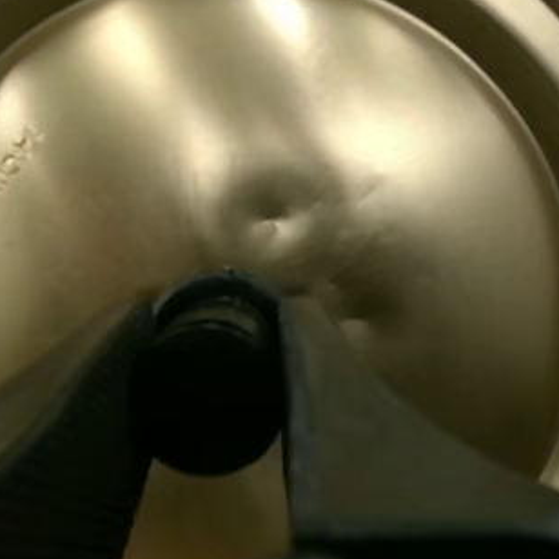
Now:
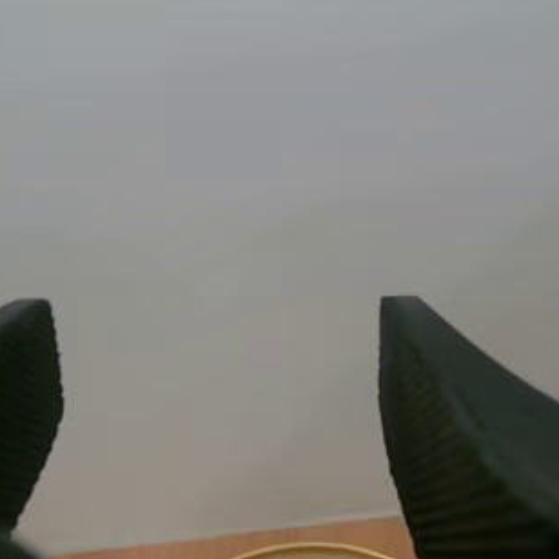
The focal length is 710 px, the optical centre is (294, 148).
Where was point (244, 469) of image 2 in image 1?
out of view
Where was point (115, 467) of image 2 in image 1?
out of view
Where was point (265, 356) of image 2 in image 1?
out of view
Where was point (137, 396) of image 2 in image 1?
out of view
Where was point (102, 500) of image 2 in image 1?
out of view
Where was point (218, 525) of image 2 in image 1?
out of view
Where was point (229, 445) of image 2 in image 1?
out of view
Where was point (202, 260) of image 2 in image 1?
out of view
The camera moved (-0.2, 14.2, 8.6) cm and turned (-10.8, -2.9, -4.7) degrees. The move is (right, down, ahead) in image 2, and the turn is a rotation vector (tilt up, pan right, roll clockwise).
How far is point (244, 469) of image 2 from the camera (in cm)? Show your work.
In image 1: out of view, so can't triangulate
Depth by eye: about 47.0 cm
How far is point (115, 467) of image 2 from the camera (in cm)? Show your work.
In image 1: out of view, so can't triangulate
Depth by eye: about 46.6 cm
